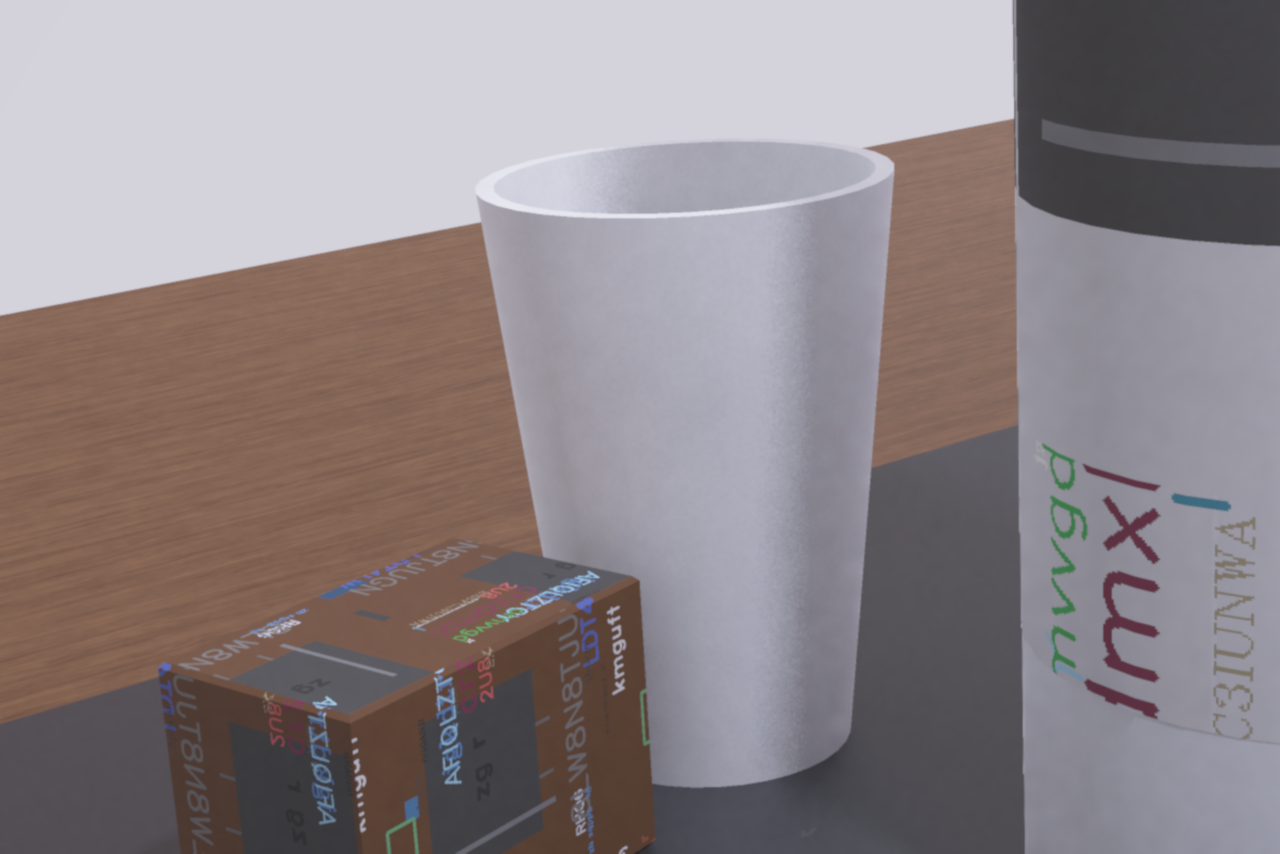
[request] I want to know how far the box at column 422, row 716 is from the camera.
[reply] 0.327 metres.
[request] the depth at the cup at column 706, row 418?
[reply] 0.369 metres.
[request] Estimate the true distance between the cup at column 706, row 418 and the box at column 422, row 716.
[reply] 0.071 metres.
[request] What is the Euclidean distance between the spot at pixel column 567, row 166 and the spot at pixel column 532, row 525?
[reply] 2.873 metres.
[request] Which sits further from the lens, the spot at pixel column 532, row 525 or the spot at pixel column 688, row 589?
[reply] The spot at pixel column 532, row 525.
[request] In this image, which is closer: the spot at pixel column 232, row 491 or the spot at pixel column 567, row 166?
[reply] The spot at pixel column 567, row 166.
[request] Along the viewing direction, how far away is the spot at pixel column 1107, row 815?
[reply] 0.324 metres.
